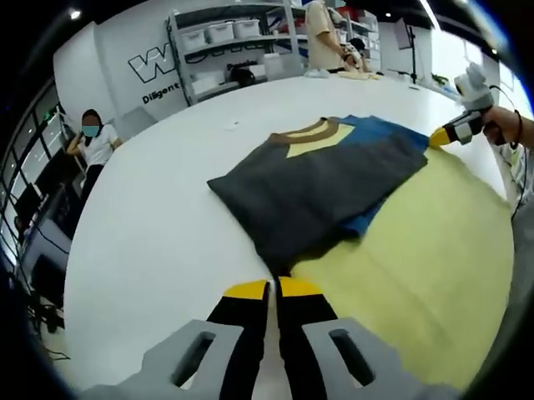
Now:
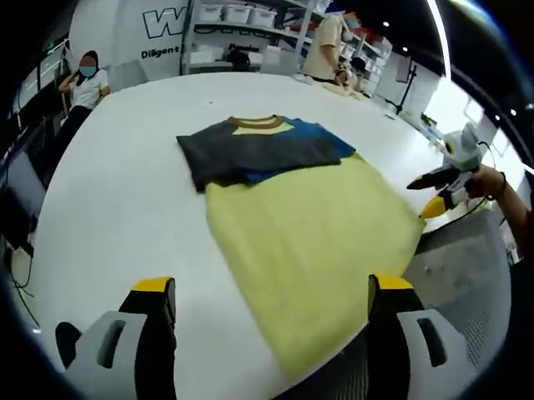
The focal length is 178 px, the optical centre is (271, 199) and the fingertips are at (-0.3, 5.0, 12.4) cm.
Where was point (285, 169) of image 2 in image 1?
[386, 194]
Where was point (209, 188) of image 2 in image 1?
[300, 269]
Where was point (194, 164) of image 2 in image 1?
[257, 226]
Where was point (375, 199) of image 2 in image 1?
[473, 198]
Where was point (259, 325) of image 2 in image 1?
out of view
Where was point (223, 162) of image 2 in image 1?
[297, 207]
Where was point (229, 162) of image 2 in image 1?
[310, 209]
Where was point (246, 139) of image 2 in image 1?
[311, 160]
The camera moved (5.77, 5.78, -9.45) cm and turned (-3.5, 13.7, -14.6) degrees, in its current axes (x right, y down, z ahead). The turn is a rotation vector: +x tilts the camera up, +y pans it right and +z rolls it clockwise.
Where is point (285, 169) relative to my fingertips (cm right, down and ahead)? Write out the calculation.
In image 1: (386, 194)
Lens distortion: too large to triangulate
Depth ~ 28.3 cm
Right of the camera = (x - centre x) * depth / focal length = (285 - 271) * 28.3 / 178 = 2.2 cm
Down from the camera = (y - centre y) * depth / focal length = (169 - 199) * 28.3 / 178 = -4.8 cm
Offset = (right, down, depth) - fingertips = (2.2, -4.8, 28.3) - (-0.3, 5.0, 12.4) = (2.5, -9.8, 15.9) cm
Is that point where the fingertips would close? no
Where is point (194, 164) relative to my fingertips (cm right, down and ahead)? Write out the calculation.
In image 1: (257, 226)
Lens distortion: too large to triangulate
Depth ~ 24.2 cm
Right of the camera ~ -11.3 cm
Down from the camera ~ -5.2 cm
Offset = (right, down, depth) - fingertips = (-11.3, -5.2, 24.2) - (-0.3, 5.0, 12.4) = (-11.0, -10.2, 11.8) cm
Is that point where the fingertips would close? no
